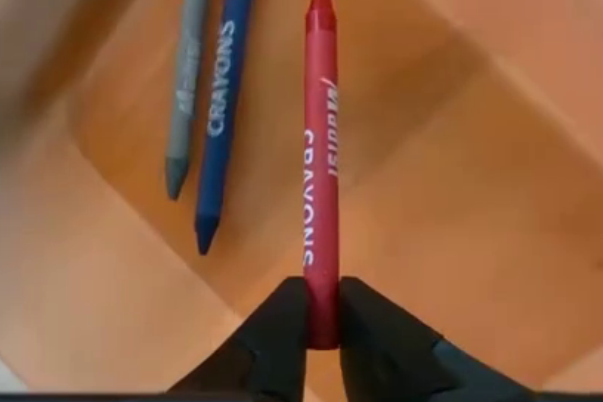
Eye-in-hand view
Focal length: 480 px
If the grey crayon near <188, 67> and the red crayon near <319, 172> were swept rightward together in the camera's view, which of the red crayon near <319, 172> or the grey crayon near <188, 67> would be at the back, liable to be bumped from behind?
Answer: The grey crayon.
Which direction of camera yaw, left or right, would take the orange bin near <550, 102> farther from the middle of the image?
Answer: Left.
If the red crayon near <319, 172> tows the grey crayon near <188, 67> behind it, which way is the pair heading in the image, left or right?
Answer: Right.
